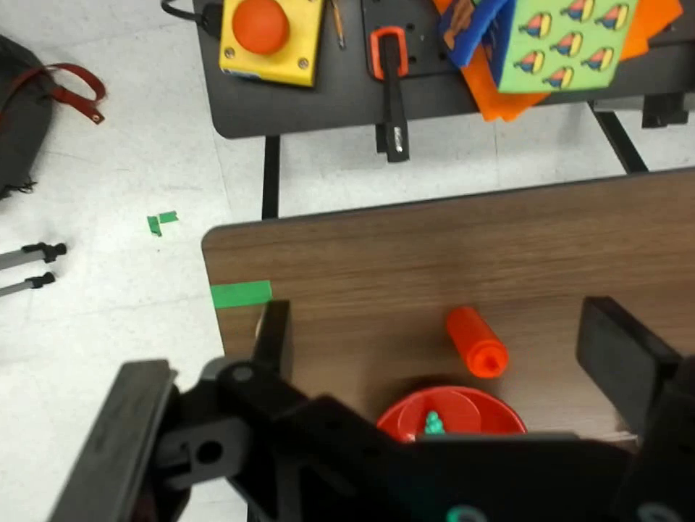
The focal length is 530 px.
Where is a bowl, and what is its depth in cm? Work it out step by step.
Position in the image: (492, 417)
Opposite edges: (381, 416), (509, 408)
Span in pixels = √((509 − 381)² + (416 − 408)²) = 128 px
True span ≈ 12.4 cm
Distance from the camera = focal length × true span / span in pixels = 530 × 12.4 / 128 = 51.3 cm
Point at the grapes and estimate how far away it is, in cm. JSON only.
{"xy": [434, 423], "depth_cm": 56.3}
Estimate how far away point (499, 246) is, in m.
0.510
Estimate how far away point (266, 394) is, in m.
0.107
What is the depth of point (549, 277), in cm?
51.7
